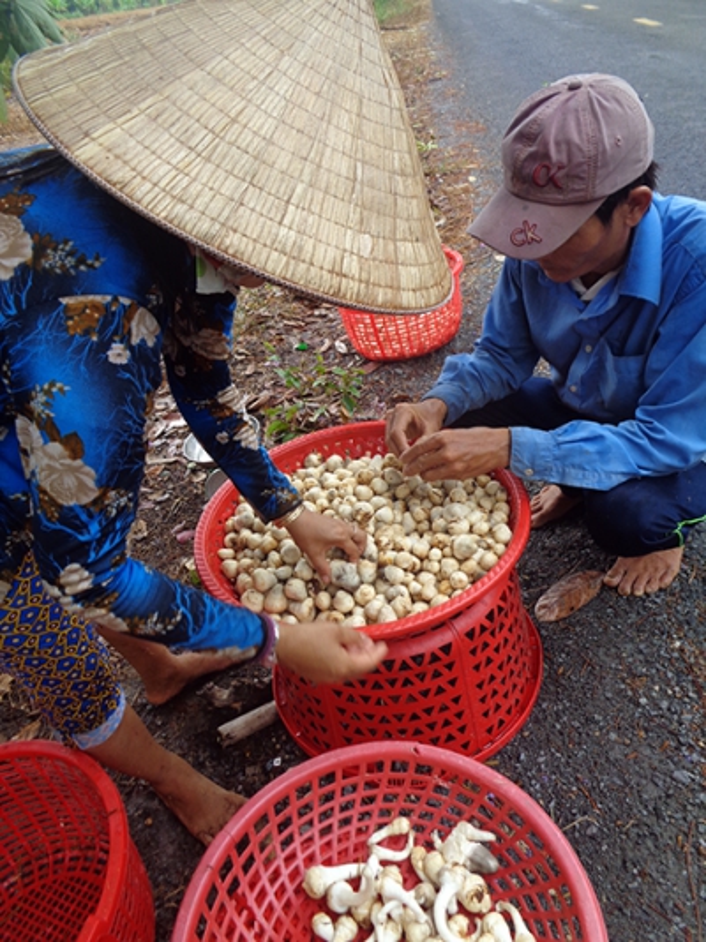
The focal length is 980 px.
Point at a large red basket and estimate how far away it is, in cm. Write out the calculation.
Location: (428, 651)
Edges: (219, 489), (516, 729)
Size in pixels = √((516 − 219)² + (729 − 489)²) = 382 px
Actual size ≈ 54.6 cm
Distance from the camera = focal length × actual size ÷ size in pixels = 980 × 54.6 ÷ 382 = 140.1 cm
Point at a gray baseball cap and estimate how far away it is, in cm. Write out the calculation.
Location: (565, 163)
Edges: (495, 247), (627, 83)
Size in pixels = √((627 − 495)² + (247 − 83)²) = 211 px
Actual size ≈ 27.6 cm
Distance from the camera = focal length × actual size ÷ size in pixels = 980 × 27.6 ÷ 211 = 128.2 cm
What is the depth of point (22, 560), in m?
1.165
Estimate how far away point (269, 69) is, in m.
0.988
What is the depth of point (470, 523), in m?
1.496
